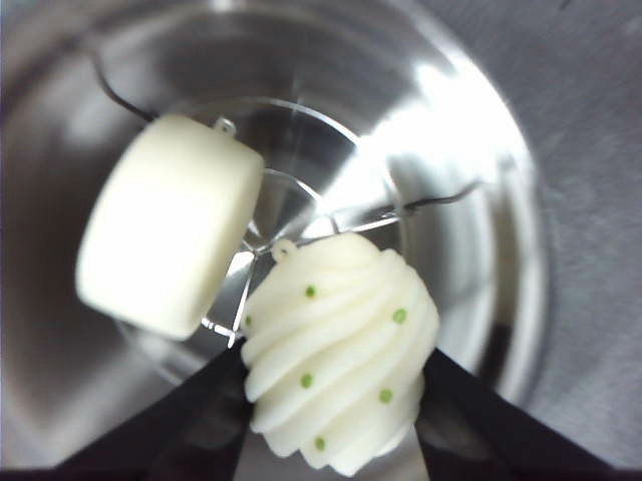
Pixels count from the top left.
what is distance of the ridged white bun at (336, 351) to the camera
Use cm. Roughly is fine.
~9 cm
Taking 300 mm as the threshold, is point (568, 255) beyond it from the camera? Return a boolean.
false
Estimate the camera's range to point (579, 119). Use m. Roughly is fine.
~0.24 m
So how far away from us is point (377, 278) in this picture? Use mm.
~103 mm
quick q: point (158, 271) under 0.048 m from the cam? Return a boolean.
false
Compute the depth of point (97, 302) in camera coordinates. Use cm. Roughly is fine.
~12 cm
